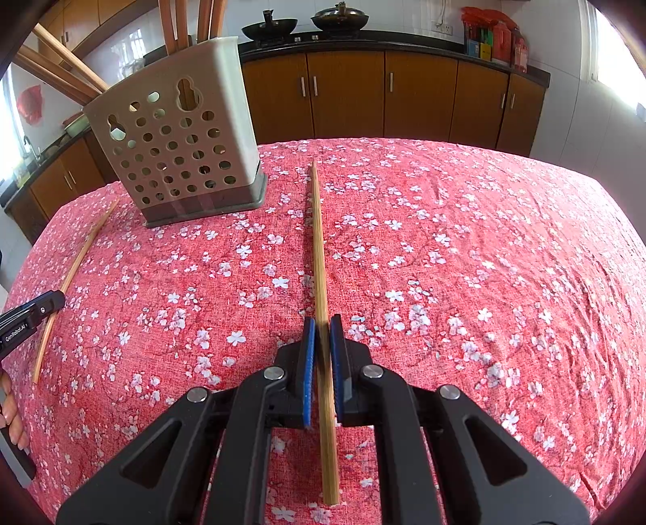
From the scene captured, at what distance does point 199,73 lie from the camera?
0.11 metres

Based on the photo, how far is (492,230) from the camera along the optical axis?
0.17 m

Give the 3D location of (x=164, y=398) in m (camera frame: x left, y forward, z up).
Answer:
(0.091, 0.106, -0.078)

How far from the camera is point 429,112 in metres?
1.10

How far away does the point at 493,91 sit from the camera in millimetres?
931

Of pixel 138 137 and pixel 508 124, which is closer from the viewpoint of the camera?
pixel 138 137

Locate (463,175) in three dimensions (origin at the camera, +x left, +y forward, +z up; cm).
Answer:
(-15.3, 22.9, 9.5)

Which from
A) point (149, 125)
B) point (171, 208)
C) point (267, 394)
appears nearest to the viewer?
point (267, 394)

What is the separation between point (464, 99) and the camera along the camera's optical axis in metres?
1.01

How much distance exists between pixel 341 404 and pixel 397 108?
4.603ft

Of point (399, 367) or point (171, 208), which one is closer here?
point (399, 367)

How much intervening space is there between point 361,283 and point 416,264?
4.0cm

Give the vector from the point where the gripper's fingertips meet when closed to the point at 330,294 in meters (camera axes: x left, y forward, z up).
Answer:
(-0.003, 0.017, 0.018)

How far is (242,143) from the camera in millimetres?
164

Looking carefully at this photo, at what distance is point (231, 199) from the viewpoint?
19.9cm

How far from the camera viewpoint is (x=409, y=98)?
1054 millimetres

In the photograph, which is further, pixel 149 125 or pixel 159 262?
pixel 159 262

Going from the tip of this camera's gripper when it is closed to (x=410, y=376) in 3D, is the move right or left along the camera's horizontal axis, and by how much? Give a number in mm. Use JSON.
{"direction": "right", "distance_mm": 43}

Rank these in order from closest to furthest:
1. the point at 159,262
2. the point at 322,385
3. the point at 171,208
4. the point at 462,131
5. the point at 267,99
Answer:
the point at 322,385 → the point at 159,262 → the point at 171,208 → the point at 267,99 → the point at 462,131

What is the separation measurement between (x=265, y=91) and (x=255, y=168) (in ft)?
3.73

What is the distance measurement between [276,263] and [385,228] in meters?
0.08

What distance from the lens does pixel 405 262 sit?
0.16m

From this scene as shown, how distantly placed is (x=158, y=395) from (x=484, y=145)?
1797 millimetres

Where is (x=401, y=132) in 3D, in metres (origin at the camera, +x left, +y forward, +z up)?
(-0.443, 1.218, 0.729)

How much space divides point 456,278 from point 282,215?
138mm

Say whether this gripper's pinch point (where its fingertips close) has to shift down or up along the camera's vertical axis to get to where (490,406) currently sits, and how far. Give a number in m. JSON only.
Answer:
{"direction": "down", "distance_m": 0.039}

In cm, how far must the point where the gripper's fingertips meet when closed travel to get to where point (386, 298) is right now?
4.1
